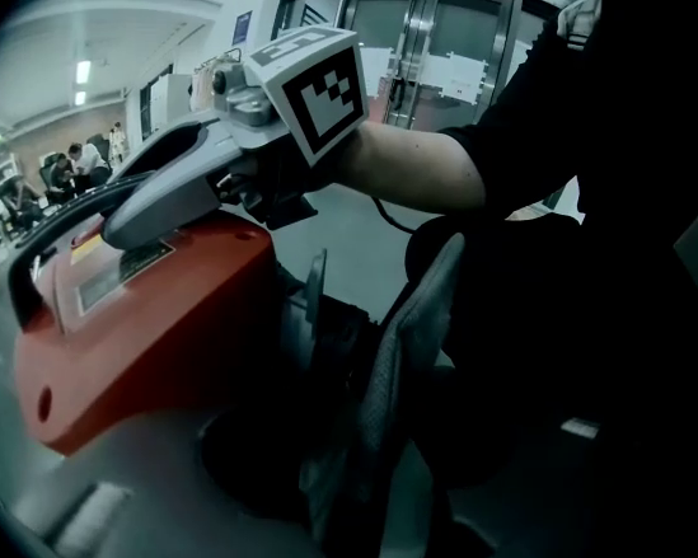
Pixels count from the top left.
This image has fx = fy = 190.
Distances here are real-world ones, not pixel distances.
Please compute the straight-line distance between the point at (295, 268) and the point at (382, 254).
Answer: 17 inches
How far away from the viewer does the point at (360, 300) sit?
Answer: 26 inches
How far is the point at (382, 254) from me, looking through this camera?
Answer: 37 inches
